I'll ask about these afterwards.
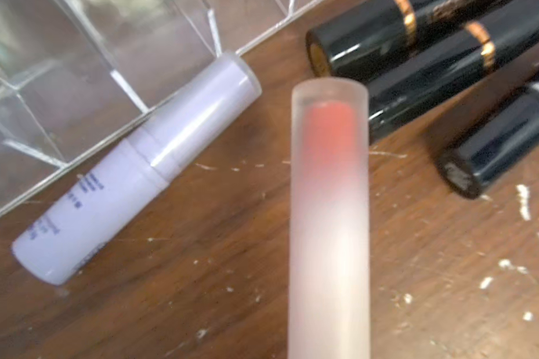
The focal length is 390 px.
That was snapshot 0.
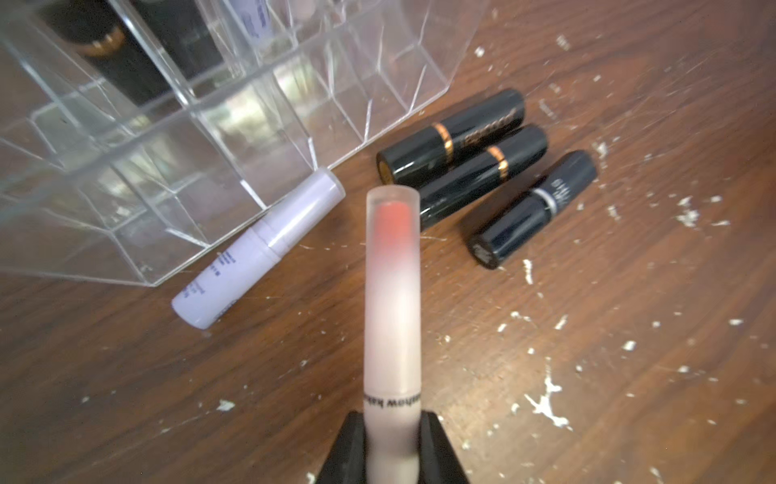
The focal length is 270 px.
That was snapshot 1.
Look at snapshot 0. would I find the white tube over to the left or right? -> left
